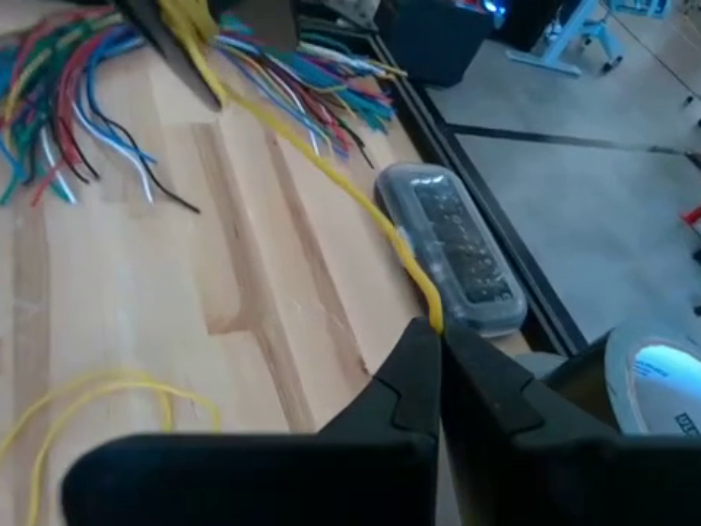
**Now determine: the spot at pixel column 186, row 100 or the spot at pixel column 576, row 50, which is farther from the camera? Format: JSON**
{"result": "spot at pixel column 576, row 50"}

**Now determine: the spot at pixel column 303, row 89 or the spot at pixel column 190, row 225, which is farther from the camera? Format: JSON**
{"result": "spot at pixel column 303, row 89"}

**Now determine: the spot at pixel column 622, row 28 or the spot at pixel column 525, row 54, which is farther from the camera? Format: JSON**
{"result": "spot at pixel column 622, row 28"}

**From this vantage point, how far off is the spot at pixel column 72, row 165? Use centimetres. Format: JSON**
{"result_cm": 29.9}

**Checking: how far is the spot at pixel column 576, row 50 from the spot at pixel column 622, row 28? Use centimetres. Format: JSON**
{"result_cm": 108.0}

